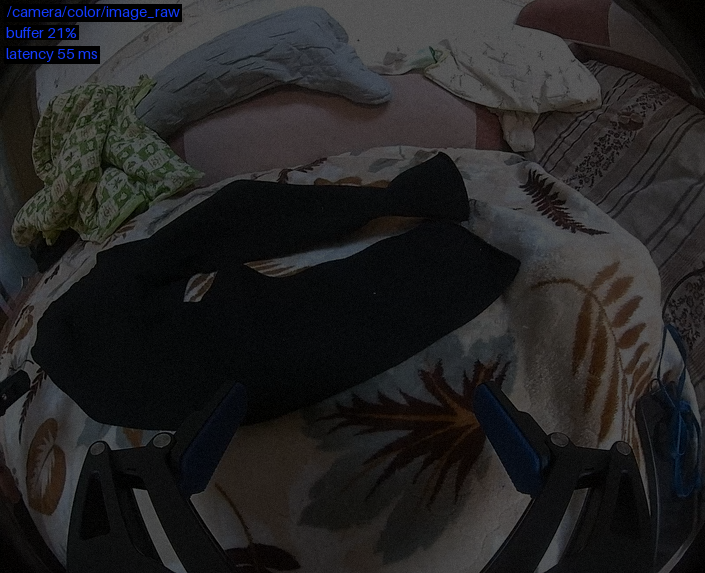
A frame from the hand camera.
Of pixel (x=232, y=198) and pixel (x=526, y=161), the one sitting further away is pixel (x=526, y=161).
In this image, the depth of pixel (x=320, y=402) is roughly 15.3cm.
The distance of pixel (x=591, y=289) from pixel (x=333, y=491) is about 18.9cm.
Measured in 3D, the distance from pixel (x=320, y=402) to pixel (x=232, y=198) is 23.8cm.
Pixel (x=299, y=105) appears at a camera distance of 40.9cm.
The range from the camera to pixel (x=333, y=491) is 11.5cm.
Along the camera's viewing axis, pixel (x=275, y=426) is 14.3cm out.
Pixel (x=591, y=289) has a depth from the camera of 12.2cm.
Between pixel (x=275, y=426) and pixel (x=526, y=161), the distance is 50.1cm.
